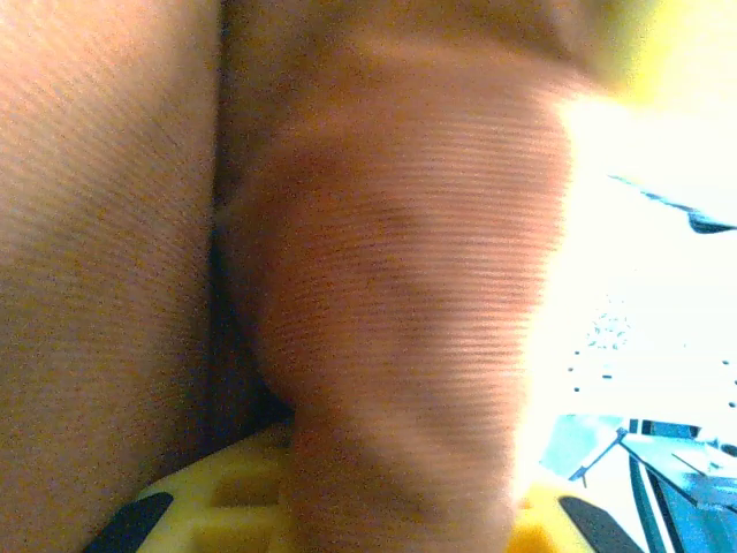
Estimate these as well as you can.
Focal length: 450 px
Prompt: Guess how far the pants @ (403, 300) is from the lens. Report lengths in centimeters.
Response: 5.4 centimeters

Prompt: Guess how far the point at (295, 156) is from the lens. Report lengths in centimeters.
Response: 6.4 centimeters

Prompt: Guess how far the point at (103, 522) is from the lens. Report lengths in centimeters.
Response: 6.2 centimeters

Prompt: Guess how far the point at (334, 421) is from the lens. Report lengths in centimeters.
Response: 5.6 centimeters

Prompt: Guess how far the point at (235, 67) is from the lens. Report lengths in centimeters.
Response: 8.1 centimeters

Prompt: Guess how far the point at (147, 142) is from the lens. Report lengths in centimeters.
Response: 6.4 centimeters

